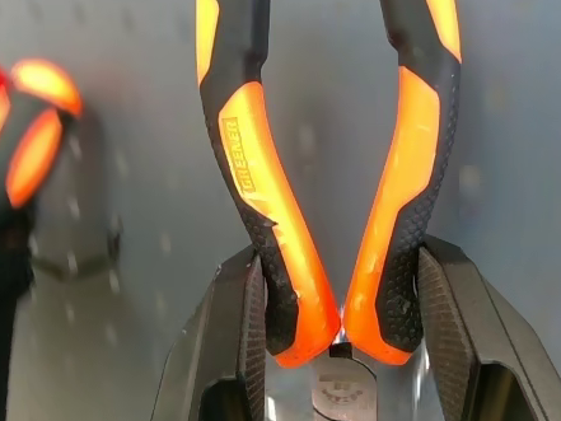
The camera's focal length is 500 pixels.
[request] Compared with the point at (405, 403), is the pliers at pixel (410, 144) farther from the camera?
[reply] No.
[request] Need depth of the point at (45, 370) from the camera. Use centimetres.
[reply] 25.1 cm.
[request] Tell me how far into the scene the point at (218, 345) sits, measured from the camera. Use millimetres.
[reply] 83 mm.
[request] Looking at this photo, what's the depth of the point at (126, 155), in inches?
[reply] 7.9 in.
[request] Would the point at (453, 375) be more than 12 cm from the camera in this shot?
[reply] No.
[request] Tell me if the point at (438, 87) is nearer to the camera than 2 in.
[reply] No.
